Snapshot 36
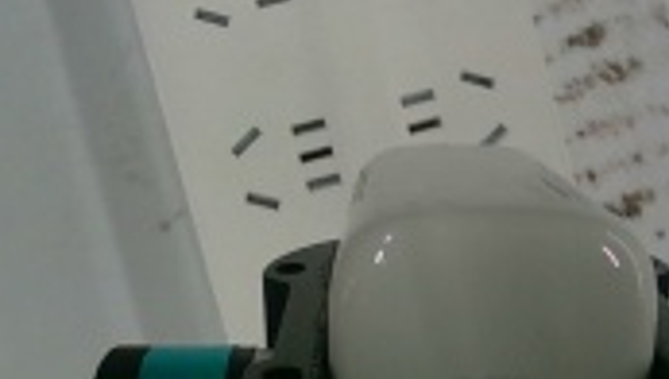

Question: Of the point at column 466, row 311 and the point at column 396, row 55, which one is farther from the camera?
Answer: the point at column 396, row 55

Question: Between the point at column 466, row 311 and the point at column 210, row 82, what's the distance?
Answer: 12.6 cm

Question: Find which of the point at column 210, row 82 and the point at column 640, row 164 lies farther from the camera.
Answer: the point at column 640, row 164

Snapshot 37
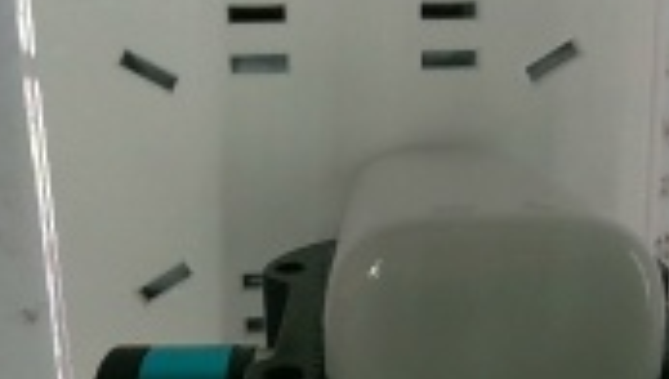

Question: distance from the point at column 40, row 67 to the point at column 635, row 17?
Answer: 7.9 cm

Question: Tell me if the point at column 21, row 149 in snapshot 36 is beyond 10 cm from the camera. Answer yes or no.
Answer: yes

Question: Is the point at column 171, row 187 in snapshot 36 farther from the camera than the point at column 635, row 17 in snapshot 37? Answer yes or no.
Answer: yes

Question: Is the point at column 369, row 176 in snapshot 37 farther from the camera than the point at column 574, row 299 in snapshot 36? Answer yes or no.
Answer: yes

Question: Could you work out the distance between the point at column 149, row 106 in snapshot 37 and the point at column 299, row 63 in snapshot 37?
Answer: 2.1 cm

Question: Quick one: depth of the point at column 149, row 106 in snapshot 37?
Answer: 11.3 cm

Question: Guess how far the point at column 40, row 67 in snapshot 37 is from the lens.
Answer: 11.1 cm

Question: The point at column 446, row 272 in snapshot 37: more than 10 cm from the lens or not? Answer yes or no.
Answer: no

